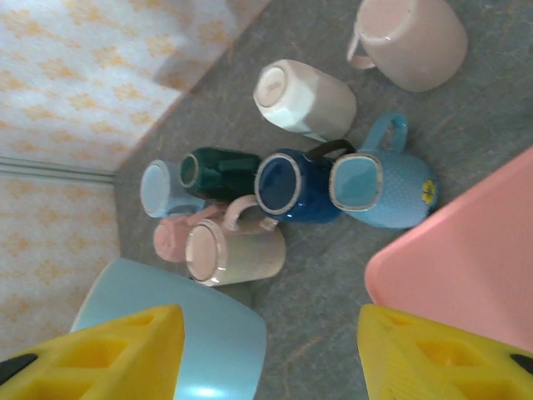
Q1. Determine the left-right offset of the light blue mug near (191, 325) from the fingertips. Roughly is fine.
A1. Probably 4 centimeters to the left.

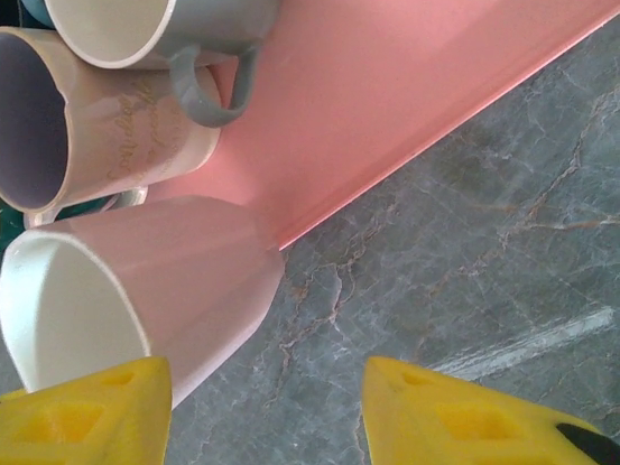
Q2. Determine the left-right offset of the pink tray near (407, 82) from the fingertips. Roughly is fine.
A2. Probably 7 centimeters to the right.

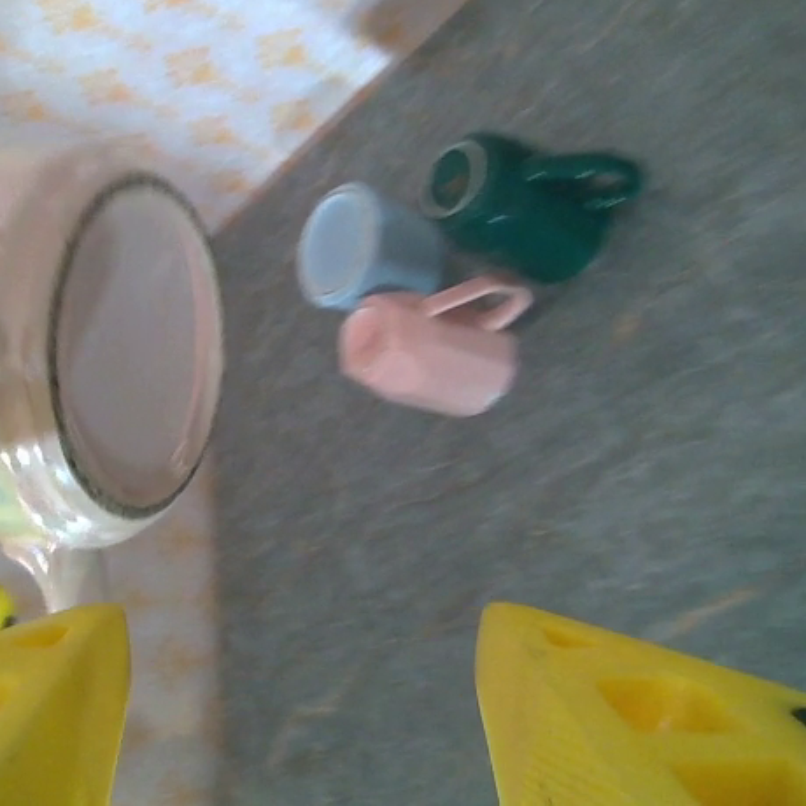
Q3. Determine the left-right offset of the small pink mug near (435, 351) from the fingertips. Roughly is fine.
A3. Probably 9 centimeters to the right.

